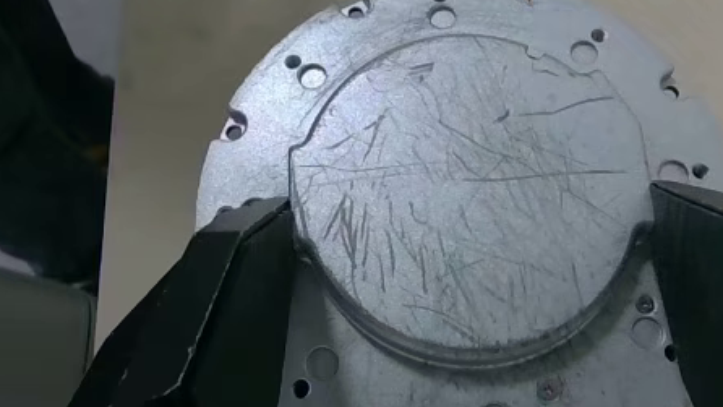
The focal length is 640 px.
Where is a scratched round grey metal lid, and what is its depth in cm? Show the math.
Position in the image: (466, 137)
Opposite edges: (205, 171), (654, 280)
Span in pixels = √((654 - 205)² + (280 - 171)²) = 462 px
True span ≈ 7.1 cm
Distance = focal length × true span / span in pixels = 640 × 7.1 / 462 = 9.8 cm
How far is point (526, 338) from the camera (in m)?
0.087
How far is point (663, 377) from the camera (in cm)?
8.9
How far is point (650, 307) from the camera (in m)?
0.091
